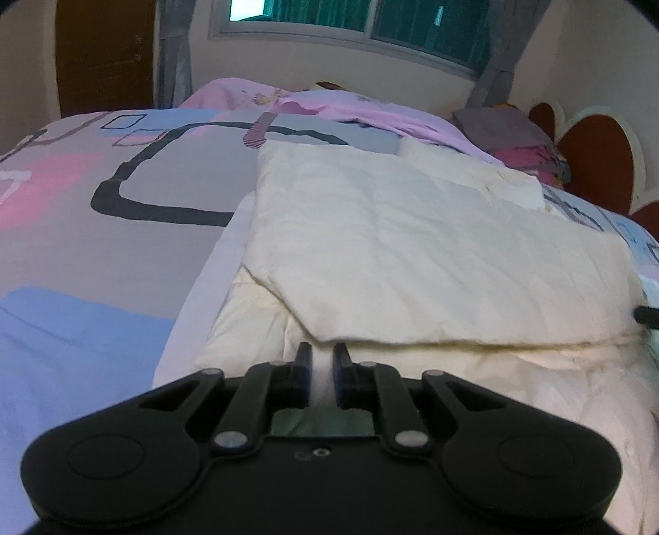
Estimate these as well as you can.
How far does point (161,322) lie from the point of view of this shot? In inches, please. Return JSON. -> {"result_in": 6.1}
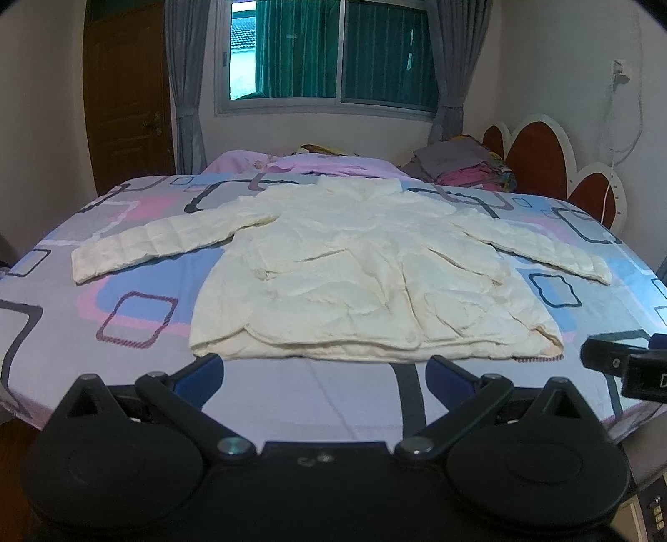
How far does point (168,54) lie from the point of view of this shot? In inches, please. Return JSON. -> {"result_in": 56.6}
